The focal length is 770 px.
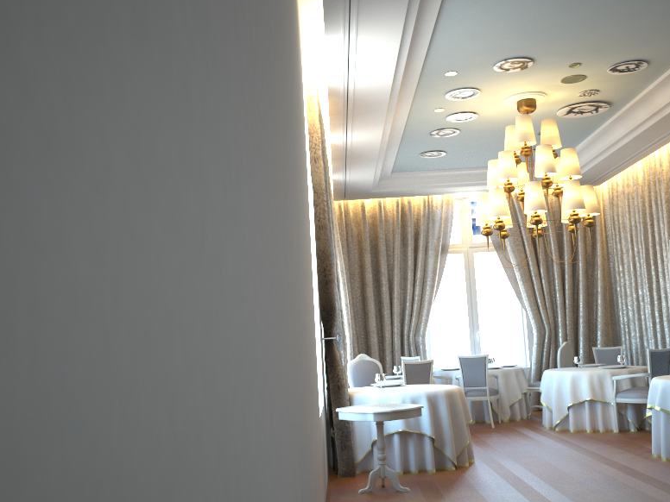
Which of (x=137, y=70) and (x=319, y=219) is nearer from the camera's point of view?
(x=137, y=70)

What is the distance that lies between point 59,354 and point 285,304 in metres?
2.47

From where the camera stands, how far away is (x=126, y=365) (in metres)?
0.75

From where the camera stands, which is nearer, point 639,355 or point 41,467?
point 41,467

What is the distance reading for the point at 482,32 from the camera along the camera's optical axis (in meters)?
7.53

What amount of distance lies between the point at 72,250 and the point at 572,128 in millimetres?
11464

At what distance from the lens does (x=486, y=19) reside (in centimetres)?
723

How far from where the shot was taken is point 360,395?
8.24 metres

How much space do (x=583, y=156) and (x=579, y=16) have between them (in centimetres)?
576

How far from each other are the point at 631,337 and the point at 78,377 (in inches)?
550

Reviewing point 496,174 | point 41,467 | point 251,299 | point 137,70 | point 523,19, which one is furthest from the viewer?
point 496,174

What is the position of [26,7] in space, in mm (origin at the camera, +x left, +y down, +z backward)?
(223, -176, -544)

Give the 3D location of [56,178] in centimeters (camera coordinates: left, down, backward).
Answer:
(22, -6, -59)

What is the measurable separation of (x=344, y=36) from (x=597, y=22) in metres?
2.57

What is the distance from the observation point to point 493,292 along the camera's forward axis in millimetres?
21156

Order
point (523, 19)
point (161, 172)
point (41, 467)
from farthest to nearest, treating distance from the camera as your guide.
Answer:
point (523, 19) → point (161, 172) → point (41, 467)

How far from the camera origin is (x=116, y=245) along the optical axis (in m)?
0.74

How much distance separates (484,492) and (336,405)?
190cm

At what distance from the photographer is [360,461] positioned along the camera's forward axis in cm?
816

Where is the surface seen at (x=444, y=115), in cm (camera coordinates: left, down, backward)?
(-145, -180, -1023)

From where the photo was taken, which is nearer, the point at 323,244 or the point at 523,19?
the point at 523,19

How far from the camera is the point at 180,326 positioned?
3.34 ft

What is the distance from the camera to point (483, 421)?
1248 centimetres
